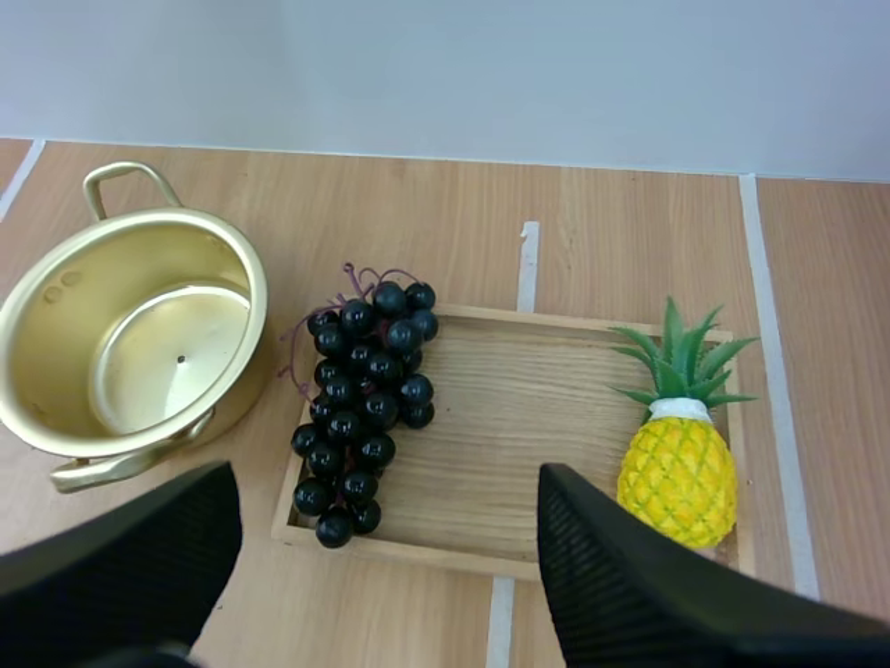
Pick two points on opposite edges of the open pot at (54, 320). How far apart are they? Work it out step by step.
Actual size ≈ 16.3 cm
Edges: (62, 455), (217, 217)
Size in pixels = √((217 - 62)² + (455 - 217)²) = 284 px
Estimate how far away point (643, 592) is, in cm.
6.6
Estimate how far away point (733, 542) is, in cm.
29.1
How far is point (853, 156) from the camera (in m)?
0.394
